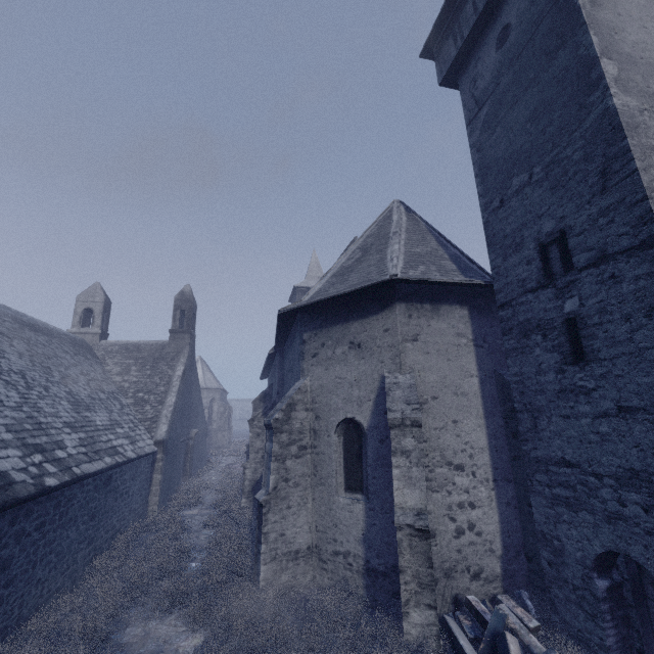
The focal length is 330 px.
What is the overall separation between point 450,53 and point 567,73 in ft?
15.0

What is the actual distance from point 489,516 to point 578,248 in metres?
5.90

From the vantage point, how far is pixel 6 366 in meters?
9.81

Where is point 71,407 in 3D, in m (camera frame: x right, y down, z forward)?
(-8.56, 2.68, 10.94)

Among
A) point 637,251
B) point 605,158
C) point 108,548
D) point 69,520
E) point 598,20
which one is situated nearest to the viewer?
point 637,251

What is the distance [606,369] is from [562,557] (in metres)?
3.63

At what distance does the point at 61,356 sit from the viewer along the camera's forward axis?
14.6 m

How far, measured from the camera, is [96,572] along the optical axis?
28.5ft

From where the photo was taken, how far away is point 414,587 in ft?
18.9

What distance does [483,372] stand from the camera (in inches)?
323

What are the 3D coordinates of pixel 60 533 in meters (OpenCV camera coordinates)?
(-6.22, 4.83, 7.64)

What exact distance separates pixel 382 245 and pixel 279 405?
562 cm

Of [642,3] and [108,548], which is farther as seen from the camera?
[108,548]

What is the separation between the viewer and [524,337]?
7.02 meters

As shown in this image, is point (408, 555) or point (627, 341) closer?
point (627, 341)

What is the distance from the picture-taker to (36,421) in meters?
8.55

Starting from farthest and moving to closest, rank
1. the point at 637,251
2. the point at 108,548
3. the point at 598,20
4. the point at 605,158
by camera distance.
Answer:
1. the point at 108,548
2. the point at 598,20
3. the point at 605,158
4. the point at 637,251

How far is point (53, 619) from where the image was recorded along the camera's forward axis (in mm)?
6559

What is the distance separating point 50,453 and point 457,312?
35.0ft

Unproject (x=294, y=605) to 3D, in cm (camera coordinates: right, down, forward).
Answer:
(-73, 634, 744)

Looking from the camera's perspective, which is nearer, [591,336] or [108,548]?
[591,336]

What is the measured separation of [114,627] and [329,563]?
454 centimetres

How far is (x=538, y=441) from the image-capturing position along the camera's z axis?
21.7 ft
